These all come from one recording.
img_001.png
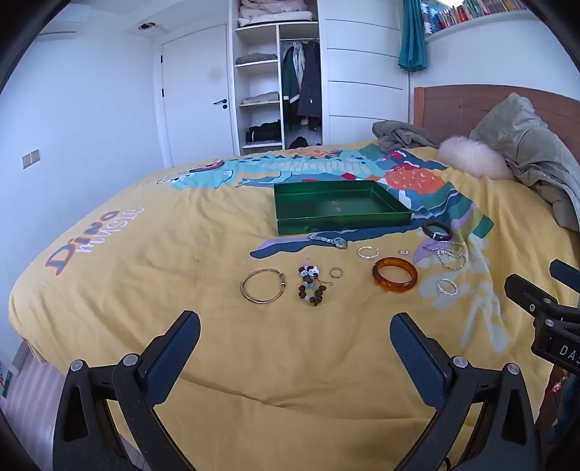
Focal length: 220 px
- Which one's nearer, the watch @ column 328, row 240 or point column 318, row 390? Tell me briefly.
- Point column 318, row 390 is in front.
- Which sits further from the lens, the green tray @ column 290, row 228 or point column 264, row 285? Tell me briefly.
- That would be the green tray @ column 290, row 228.
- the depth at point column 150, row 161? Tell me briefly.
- I'd estimate 201.9 cm.
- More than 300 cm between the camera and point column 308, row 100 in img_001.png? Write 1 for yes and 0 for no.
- 0
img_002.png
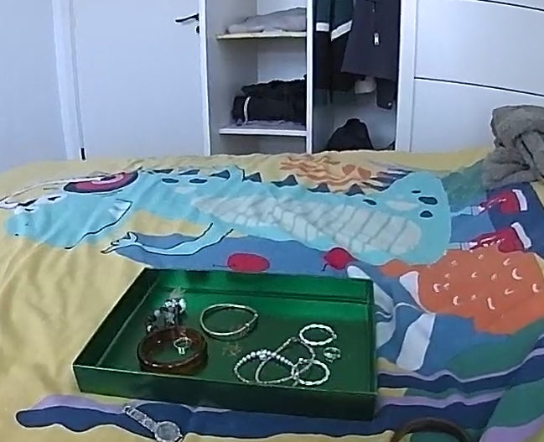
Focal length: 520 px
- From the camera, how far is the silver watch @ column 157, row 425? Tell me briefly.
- 43.2 cm or so.
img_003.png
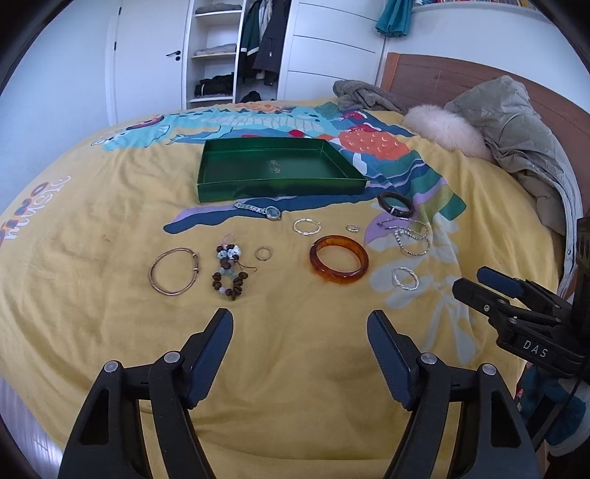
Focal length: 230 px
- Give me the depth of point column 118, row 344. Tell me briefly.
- Its depth is about 16.7 cm.
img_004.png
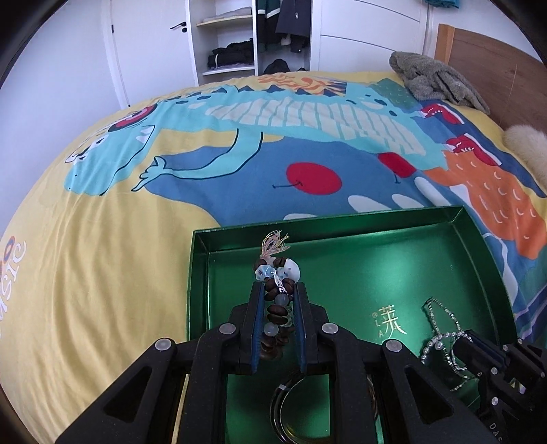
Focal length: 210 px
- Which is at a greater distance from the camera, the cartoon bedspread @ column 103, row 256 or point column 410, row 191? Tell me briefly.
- Point column 410, row 191 is further.
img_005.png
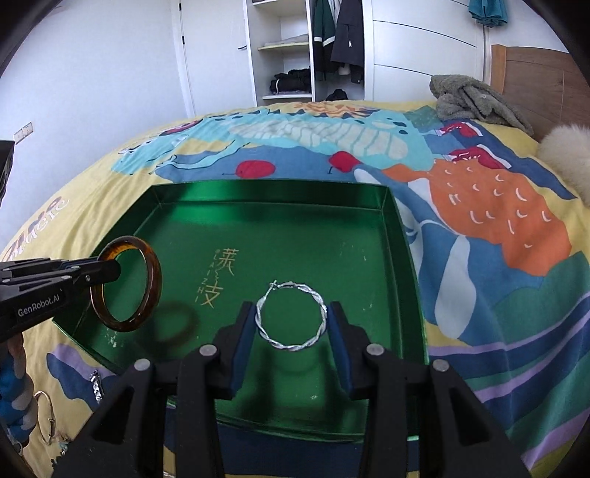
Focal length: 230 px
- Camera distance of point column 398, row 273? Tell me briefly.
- It's 16.5 cm away.
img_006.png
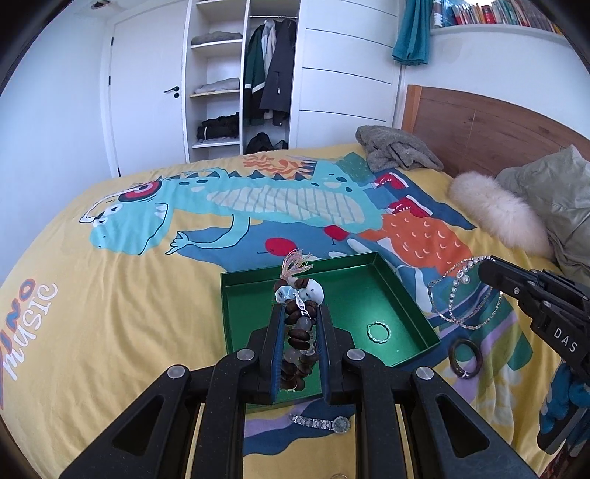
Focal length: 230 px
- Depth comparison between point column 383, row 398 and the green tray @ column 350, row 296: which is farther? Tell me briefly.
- It's the green tray @ column 350, row 296.
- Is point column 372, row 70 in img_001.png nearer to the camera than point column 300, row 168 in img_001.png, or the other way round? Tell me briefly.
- Point column 300, row 168 in img_001.png is nearer the lens.
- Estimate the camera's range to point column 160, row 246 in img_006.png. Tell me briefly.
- The camera is 44.3 cm from point column 160, row 246 in img_006.png.
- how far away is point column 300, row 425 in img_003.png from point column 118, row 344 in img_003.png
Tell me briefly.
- Just about 19.8 cm.
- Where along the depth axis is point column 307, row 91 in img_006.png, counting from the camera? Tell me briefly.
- About 118.2 cm.
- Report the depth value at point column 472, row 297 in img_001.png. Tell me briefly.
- 25.9 cm.
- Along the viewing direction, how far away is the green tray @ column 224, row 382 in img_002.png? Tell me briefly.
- Its depth is about 45.2 cm.
